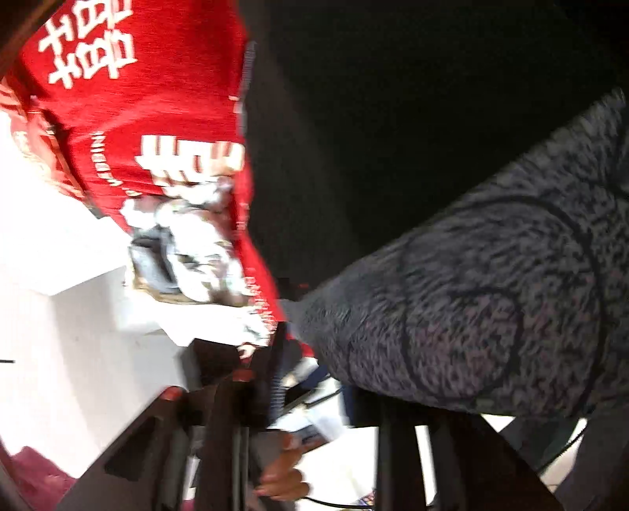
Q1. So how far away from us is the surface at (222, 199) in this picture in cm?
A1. 65.8 cm or so.

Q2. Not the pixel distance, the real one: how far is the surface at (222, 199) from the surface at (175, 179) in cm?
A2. About 15.9 cm, straight-line.

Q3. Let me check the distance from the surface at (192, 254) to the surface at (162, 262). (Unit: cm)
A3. They're about 12.8 cm apart.

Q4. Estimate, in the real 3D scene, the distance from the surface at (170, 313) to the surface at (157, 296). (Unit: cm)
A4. Just about 7.0 cm.

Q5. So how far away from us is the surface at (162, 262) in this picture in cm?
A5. It's 65.3 cm away.

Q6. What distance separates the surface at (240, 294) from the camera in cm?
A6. Roughly 72.1 cm from the viewpoint.

